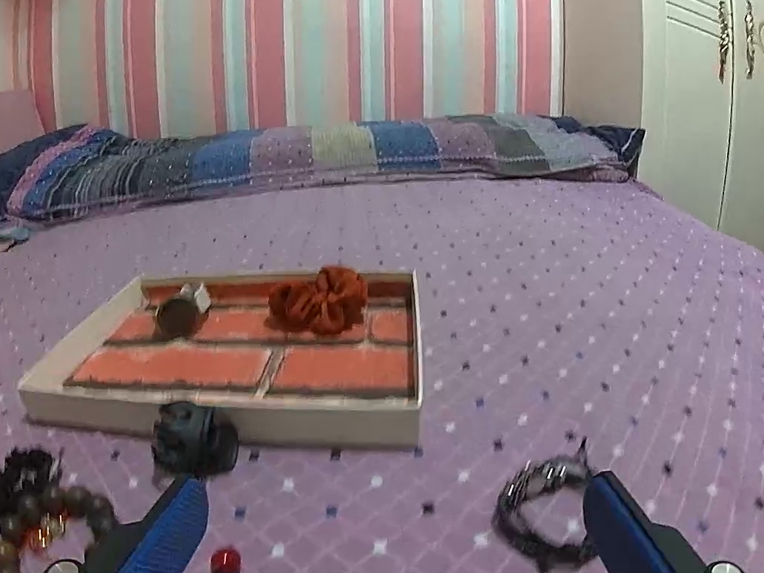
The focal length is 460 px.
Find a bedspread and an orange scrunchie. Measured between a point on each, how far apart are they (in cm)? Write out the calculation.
Bedspread: at (763, 421), depth: about 27.7 cm
Orange scrunchie: at (327, 304), depth: about 42.7 cm
Offset in the image plane: about 37.7 cm
Depth offset = 42.7 - 27.7 = 15.0 cm
Total distance = sqrt(offset in the image plane^2 + depth offset^2) = sqrt(37.7^2 + 15.0^2) = 40.6 cm
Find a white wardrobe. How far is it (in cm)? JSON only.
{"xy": [747, 127], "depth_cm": 108.6}
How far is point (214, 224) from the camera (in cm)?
82.1
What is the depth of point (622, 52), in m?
1.109
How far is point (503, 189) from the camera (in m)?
1.023
